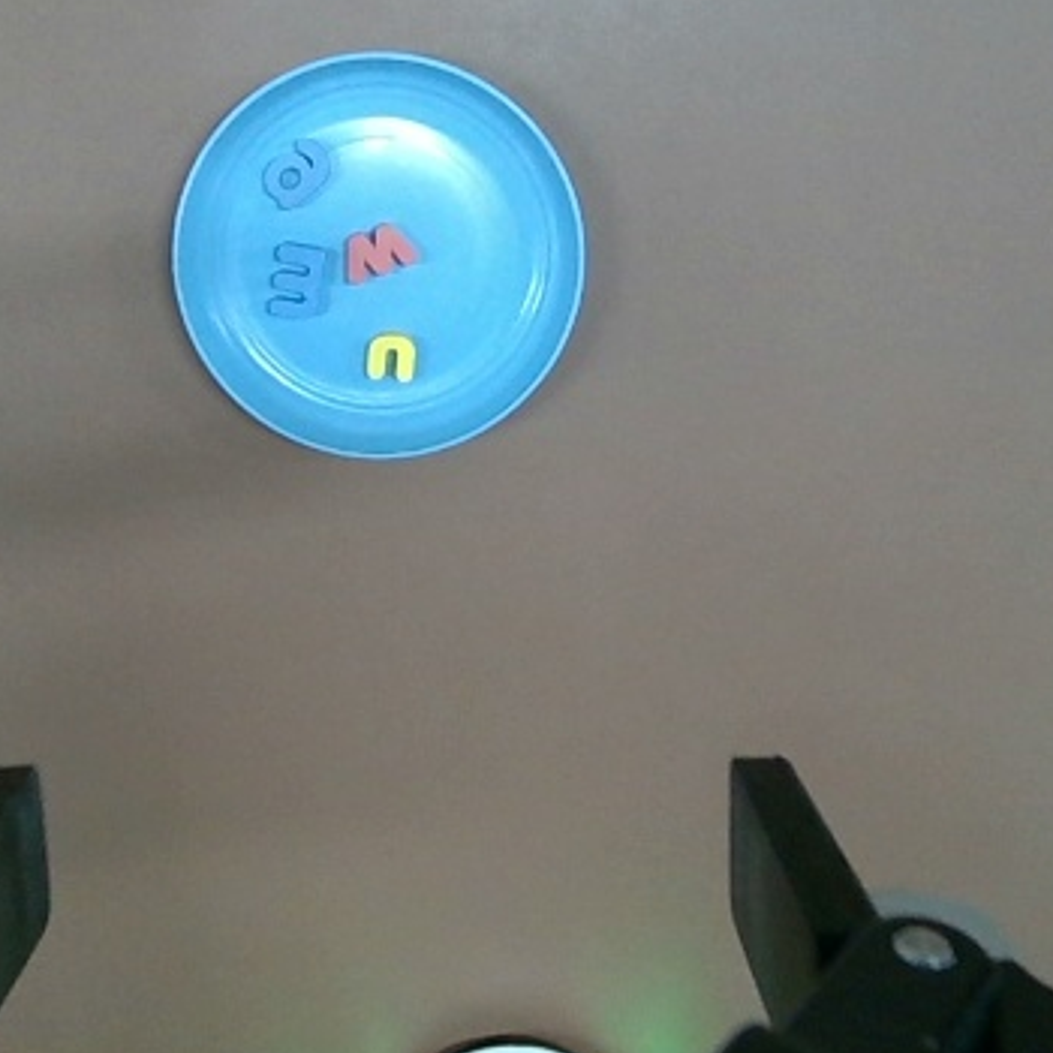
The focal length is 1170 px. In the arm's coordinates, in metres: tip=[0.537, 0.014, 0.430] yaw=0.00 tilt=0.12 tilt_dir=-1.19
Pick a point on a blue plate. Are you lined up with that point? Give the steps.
Blue plate: pixel (377, 230)
Where the gripper would land: (397, 280)
Offset right in the image ≈ -0.010 m
Offset up in the image ≈ 0.025 m
Image right, in the arm's axes = (cos(yaw), sin(yaw)) = (cos(0.00), sin(0.00)) = (1.000, 0.000)
Image up, in the arm's axes = (-sin(yaw), cos(yaw)) = (0.000, 1.000)
Move = offset right × image right + offset up × image up = -0.010 × (1.000, 0.000) + 0.025 × (0.000, 1.000) = (-0.010, 0.025) m
New position = tip + move = (0.537, 0.014) + (-0.010, 0.025) = (0.527, 0.039) m
Length of the move = √((-0.010)² + 0.025²) = 0.027 m
Lined up (within 0.02 m)? 0.027 ≥ 0.02, so no
